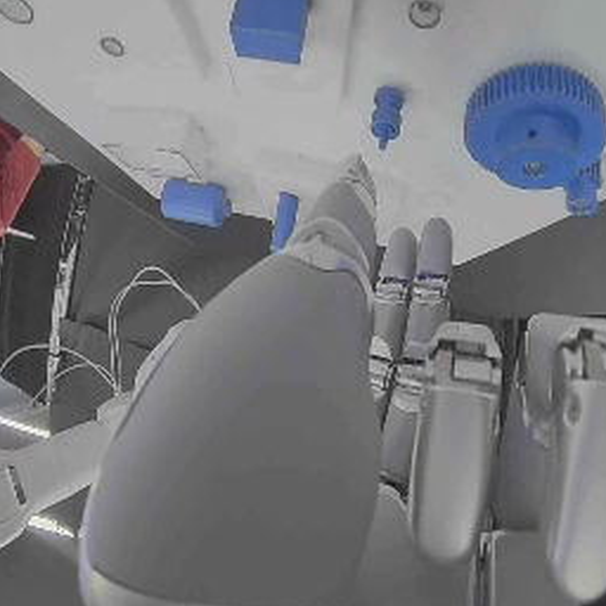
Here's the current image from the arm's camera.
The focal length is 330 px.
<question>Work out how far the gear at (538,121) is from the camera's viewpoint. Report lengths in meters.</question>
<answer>Close to 0.092 m.</answer>
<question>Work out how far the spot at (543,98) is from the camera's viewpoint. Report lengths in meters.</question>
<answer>Close to 0.085 m.</answer>
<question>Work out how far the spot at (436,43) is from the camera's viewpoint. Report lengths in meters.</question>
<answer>Close to 0.094 m.</answer>
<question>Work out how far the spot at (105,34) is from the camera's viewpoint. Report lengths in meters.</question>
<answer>Close to 0.109 m.</answer>
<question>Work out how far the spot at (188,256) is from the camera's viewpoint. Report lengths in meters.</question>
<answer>Close to 1.087 m.</answer>
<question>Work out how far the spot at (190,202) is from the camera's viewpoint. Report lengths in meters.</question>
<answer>Close to 0.290 m.</answer>
